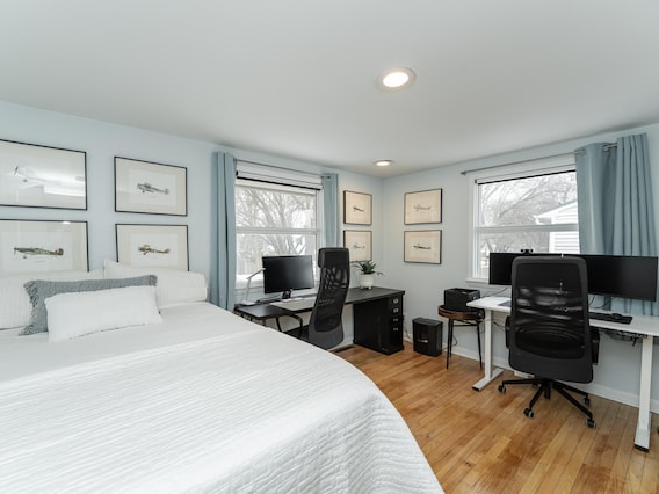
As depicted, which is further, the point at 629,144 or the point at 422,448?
the point at 629,144

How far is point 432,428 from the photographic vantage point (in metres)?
2.21

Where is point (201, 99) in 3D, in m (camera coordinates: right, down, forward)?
(-0.85, -0.97, 1.91)

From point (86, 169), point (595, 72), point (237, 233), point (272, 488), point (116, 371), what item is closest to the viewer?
point (272, 488)

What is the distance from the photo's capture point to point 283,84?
1.75 metres

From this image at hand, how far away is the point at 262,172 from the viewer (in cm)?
314

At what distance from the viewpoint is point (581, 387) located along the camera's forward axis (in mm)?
2876

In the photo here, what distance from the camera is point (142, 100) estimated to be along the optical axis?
1.90 meters

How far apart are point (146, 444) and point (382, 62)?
73.1 inches

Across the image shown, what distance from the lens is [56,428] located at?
81 centimetres

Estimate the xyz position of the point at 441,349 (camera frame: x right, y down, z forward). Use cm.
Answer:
(136, 126, 370)

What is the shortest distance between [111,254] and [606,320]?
12.5 feet

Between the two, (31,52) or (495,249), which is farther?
(495,249)

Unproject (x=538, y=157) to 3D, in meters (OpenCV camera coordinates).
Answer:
(2.09, -0.90, 3.07)

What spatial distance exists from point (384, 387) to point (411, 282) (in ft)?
5.55

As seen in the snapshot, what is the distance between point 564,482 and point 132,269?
3.10 meters

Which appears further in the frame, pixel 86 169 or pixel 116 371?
pixel 86 169

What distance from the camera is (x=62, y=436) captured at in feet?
2.55

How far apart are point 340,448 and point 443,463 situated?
1272 mm

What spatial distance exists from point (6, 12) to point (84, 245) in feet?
4.78

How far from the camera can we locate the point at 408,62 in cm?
157

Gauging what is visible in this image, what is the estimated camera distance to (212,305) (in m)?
2.40

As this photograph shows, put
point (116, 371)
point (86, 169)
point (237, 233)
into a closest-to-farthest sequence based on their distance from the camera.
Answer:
1. point (116, 371)
2. point (86, 169)
3. point (237, 233)
